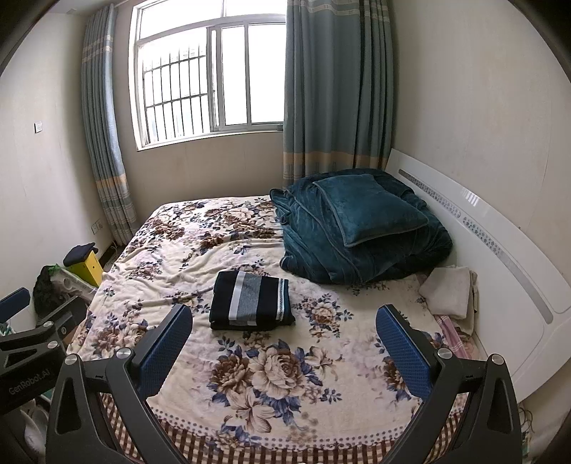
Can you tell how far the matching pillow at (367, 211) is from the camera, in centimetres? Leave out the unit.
86.4

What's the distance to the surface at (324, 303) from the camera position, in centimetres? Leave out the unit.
81.4

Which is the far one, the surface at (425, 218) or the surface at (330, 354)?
surface at (425, 218)

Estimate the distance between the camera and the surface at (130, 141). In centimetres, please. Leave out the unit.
139.6

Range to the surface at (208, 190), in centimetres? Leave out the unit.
172.9

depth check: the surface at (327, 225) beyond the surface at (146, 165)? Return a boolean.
False

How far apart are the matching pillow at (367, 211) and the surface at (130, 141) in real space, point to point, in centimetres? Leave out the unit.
192.4

